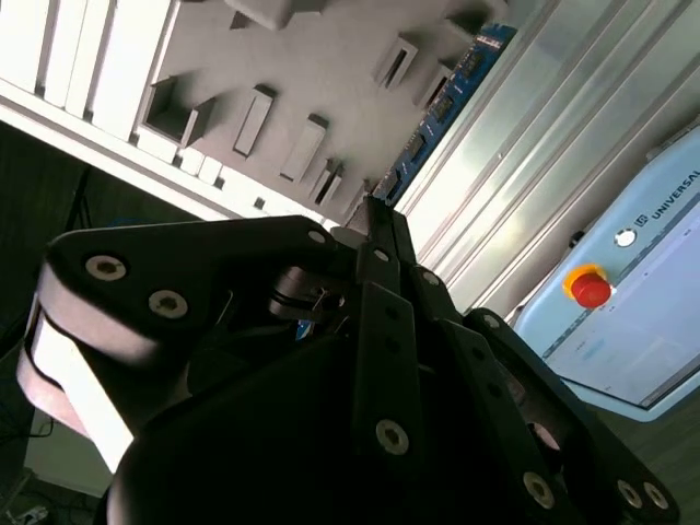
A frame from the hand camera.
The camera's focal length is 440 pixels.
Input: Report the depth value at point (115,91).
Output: ~352 millimetres.
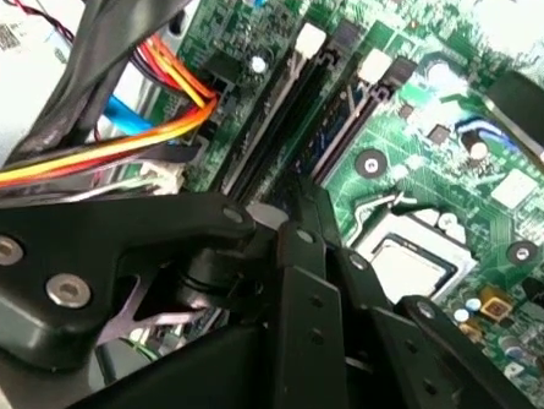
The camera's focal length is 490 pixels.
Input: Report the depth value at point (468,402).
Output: ~102 millimetres.
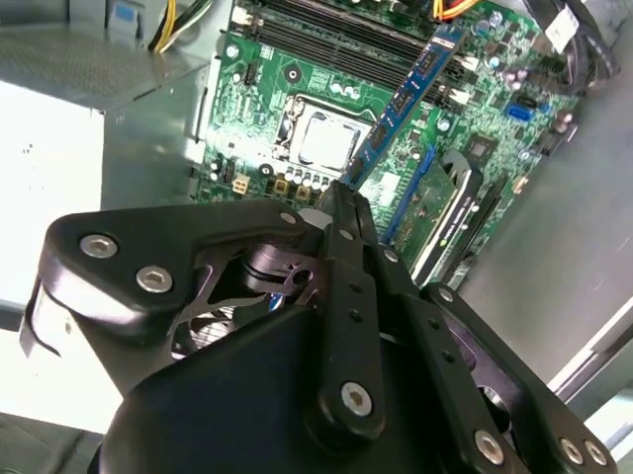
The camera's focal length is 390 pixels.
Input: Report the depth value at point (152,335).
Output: ~72 millimetres.
